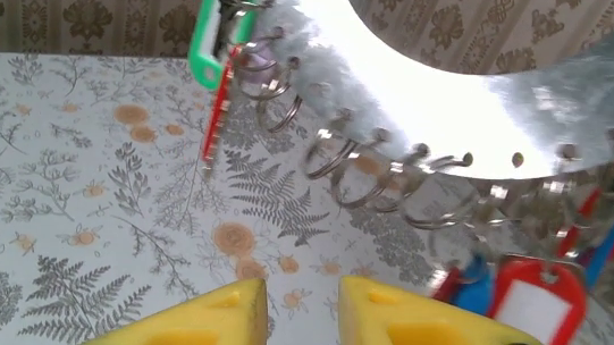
Along the line the hand is pointing, how far ahead of the fingertips does the red tag at (546, 308) lie? Reply in plain English.
Around 1.2 centimetres to go.
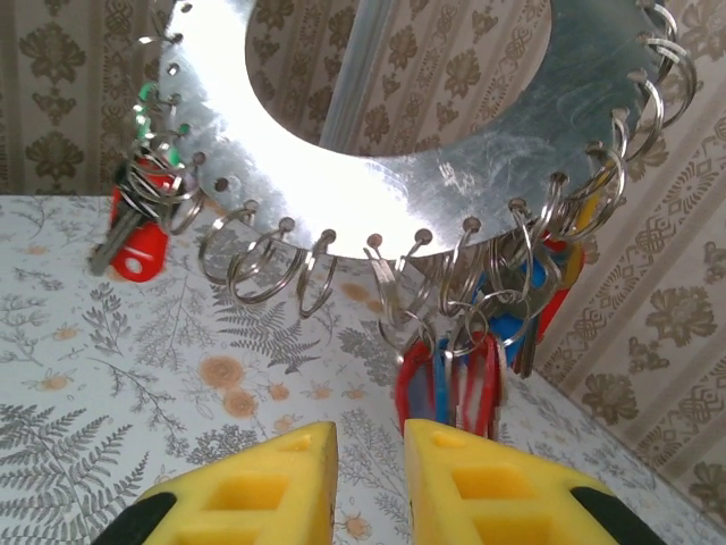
Along the line the hand is pointing, how far ahead of the fingertips does the red tag at (140, 260) lie? Reply in plain English.
Around 7.9 centimetres to go.
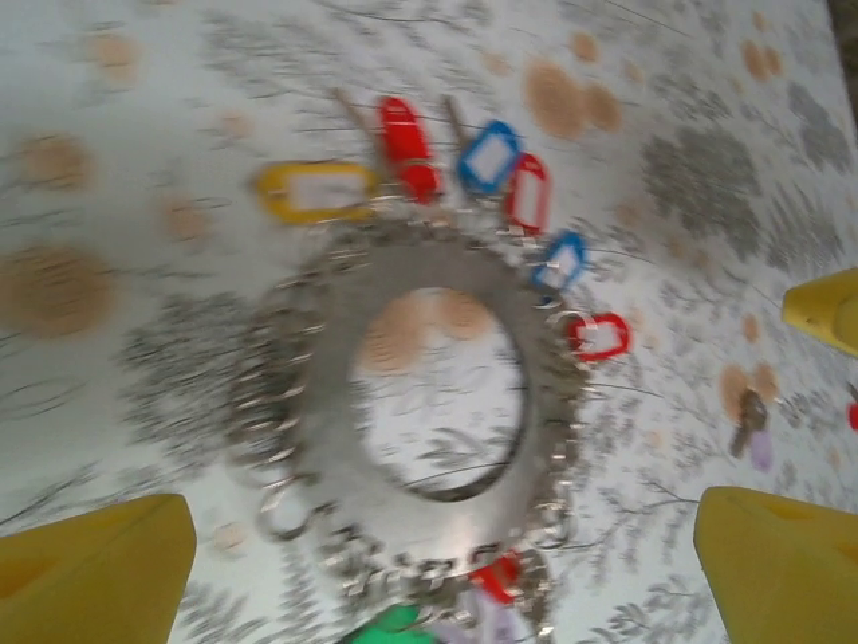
Along the line the hand is pointing, how far ahead of the fingertips does the red tag at (409, 157) lie? Reply in plain English.
Around 16.2 centimetres to go.
